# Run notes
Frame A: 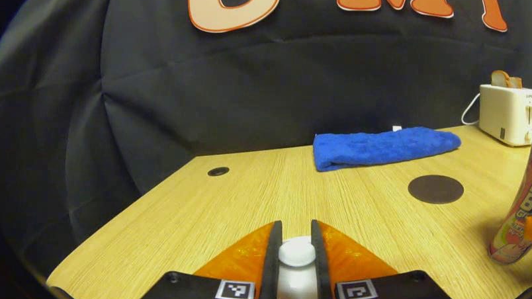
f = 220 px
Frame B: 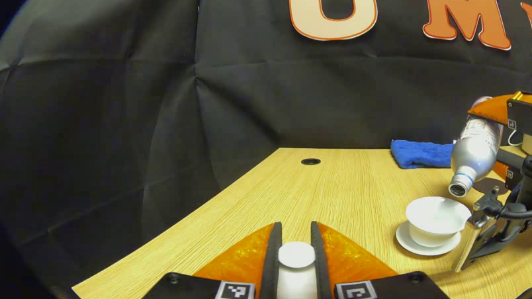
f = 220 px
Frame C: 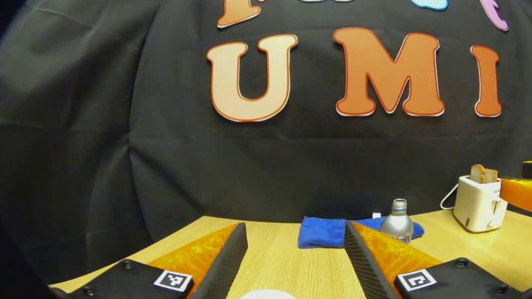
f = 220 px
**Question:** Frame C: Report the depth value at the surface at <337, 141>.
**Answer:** 60.1 centimetres

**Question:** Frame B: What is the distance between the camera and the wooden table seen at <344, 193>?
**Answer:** 38.4 centimetres

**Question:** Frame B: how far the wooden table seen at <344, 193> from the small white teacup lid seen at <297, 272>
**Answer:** 32.4 centimetres

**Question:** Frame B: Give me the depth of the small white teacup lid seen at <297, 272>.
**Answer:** 9.0 centimetres

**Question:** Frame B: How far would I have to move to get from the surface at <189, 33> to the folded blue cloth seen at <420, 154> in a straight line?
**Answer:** 81.9 centimetres

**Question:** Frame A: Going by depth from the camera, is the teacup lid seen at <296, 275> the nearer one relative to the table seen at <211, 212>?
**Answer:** yep

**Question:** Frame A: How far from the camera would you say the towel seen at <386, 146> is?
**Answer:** 41.5 centimetres

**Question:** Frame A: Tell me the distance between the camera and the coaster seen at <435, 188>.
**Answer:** 24.7 centimetres

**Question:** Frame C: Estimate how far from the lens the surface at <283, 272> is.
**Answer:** 38.3 centimetres

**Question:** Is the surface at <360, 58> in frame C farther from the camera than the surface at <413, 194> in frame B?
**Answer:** yep

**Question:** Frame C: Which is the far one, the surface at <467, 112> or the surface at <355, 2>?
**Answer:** the surface at <355, 2>

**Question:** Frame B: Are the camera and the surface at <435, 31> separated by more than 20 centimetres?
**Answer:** yep

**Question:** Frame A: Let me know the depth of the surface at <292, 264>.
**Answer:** 9.7 centimetres

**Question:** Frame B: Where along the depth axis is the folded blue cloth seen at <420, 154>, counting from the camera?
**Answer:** 43.9 centimetres

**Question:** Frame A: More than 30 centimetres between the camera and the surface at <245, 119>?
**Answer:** yep

